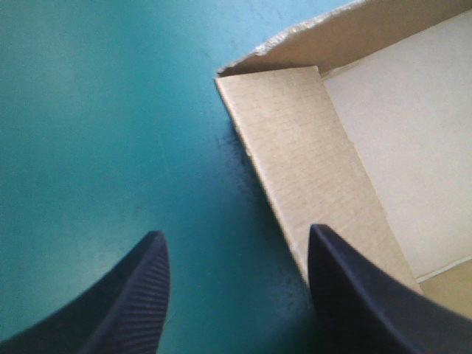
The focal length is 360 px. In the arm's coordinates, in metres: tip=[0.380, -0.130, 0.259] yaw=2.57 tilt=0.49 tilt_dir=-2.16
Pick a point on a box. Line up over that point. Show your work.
Box: at (349, 107)
Where the gripper would land: (234, 224)
Offset right in the image ~ 0.100 m
Offset up in the image ~ 0.095 m
Image right, in the arm's axes = (cos(yaw), sin(yaw)) = (cos(2.57), sin(2.57)) = (-0.841, 0.541)
Image up, in the arm's axes = (-sin(yaw), cos(yaw)) = (-0.541, -0.841)
Move = offset right * image right + offset up * image up = 0.100 * (-0.841, 0.541) + 0.095 * (-0.541, -0.841) = (-0.135, -0.026) m
Target = tip + move = (0.380, -0.130) + (-0.135, -0.026) = (0.245, -0.156) m
Length of the move = sqrt((-0.135)**2 + (-0.026)**2) = 0.137 m
Lined up before the move (within 0.02 m)? 0.137 >= 0.02, so no
